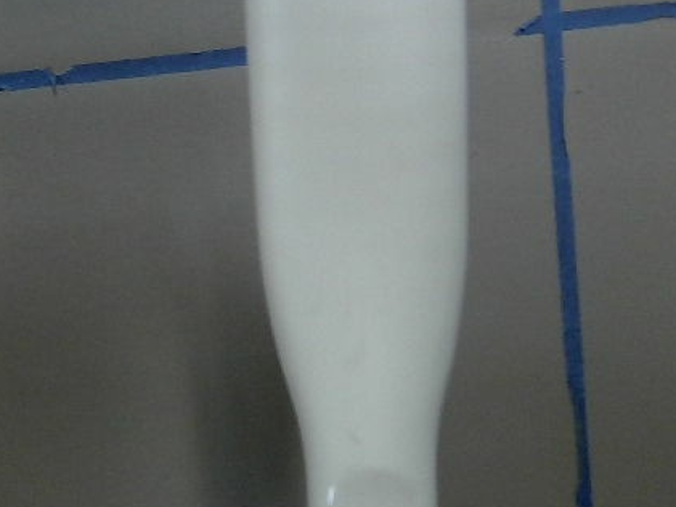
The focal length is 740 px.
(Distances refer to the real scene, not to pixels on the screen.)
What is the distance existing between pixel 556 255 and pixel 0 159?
1.023 feet

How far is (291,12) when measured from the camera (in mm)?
123

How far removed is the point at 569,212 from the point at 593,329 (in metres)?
0.066

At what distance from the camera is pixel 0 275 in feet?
1.341

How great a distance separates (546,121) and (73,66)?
10.26 inches

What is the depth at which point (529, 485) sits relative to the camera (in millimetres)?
423

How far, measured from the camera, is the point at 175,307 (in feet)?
1.353

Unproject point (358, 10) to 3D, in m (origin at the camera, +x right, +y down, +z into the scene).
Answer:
(0.003, -0.040, 0.121)

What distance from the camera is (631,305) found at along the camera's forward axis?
416 mm

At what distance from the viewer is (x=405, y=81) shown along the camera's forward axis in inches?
4.84

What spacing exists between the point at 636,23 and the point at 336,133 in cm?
34.0

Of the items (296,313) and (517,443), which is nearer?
(296,313)

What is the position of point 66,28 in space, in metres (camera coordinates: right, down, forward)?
(-0.149, -0.124, 0.400)

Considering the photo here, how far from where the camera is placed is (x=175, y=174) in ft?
1.335

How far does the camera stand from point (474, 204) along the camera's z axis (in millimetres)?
411

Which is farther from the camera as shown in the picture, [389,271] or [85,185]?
[85,185]

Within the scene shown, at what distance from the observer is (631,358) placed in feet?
1.373

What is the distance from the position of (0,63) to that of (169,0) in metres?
0.100

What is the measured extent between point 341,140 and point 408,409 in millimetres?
48

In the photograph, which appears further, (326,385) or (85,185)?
(85,185)

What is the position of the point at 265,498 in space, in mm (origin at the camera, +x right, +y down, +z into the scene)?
(-41, 139, 421)
